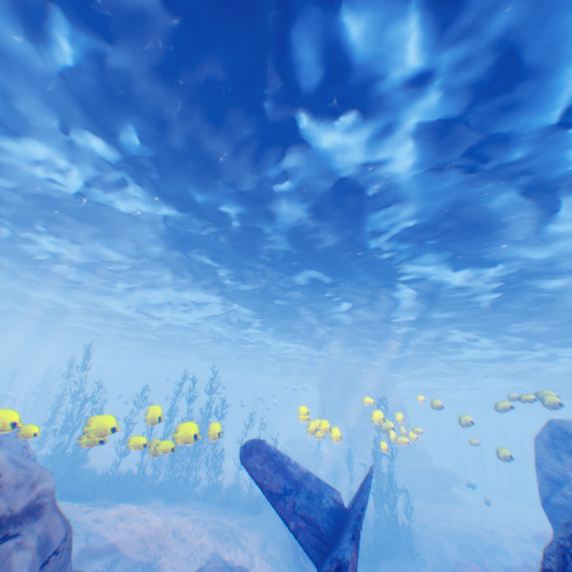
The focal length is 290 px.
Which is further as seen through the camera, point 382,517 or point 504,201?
point 382,517

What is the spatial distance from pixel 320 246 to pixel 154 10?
378 inches

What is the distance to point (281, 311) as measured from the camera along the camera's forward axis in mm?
22188

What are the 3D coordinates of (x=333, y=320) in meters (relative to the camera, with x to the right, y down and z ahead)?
(3.76, 2.71, 22.52)

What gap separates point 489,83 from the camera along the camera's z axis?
6.79m

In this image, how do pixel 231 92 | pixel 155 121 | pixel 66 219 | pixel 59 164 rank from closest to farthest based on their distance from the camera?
pixel 231 92, pixel 155 121, pixel 59 164, pixel 66 219

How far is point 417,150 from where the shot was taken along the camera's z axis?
28.1 feet

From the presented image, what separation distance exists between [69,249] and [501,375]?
4135 centimetres

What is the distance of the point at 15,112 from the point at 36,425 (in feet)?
31.4

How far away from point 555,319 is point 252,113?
2100 centimetres

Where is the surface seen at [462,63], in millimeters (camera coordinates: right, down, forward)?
(4012, -5068, 6500)

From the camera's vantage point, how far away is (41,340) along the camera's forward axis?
1969 inches

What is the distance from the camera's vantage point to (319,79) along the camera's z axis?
7.19m

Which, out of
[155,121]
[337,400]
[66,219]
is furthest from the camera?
[337,400]

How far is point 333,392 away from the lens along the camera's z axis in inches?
1378

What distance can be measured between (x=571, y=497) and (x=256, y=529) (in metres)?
13.7

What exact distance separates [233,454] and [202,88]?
44141mm

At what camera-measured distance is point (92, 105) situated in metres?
8.58

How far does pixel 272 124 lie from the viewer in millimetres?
8422

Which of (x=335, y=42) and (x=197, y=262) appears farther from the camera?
(x=197, y=262)

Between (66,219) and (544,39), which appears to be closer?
(544,39)

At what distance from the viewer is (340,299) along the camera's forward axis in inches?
744

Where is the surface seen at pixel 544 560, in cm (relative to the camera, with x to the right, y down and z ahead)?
(403, 428, 445)
